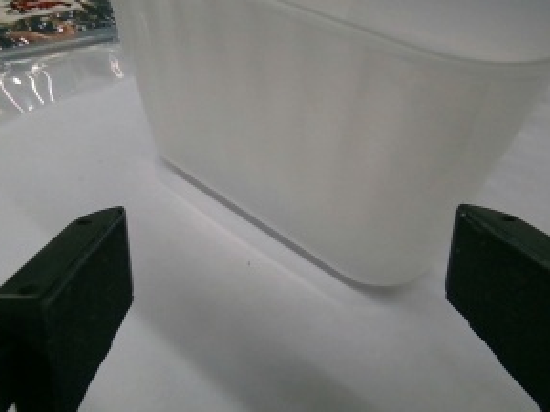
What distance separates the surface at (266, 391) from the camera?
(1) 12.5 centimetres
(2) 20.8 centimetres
(1) 12.5 centimetres
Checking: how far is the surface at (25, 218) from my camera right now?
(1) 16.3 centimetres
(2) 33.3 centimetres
(1) 16.3 centimetres
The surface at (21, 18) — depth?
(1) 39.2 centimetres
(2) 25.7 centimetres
(2) 25.7 centimetres
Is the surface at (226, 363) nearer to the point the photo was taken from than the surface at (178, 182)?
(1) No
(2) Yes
(2) Yes
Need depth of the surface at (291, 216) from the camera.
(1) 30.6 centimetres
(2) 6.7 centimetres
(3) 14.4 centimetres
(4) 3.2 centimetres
(3) 14.4 centimetres
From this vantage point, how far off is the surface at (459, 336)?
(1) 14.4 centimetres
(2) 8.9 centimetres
(1) 14.4 centimetres
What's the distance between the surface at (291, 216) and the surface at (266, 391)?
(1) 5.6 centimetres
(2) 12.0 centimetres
(1) 5.6 centimetres
